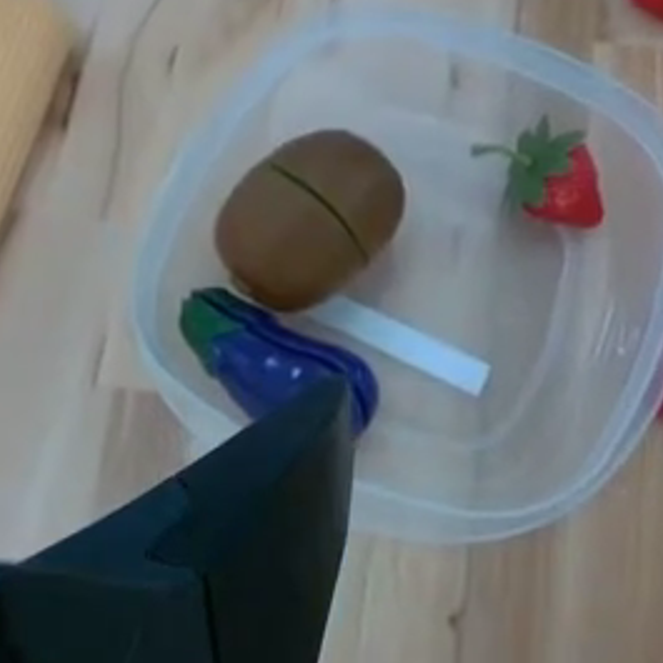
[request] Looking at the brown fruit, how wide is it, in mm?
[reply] 65mm
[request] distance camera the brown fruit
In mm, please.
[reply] 256mm
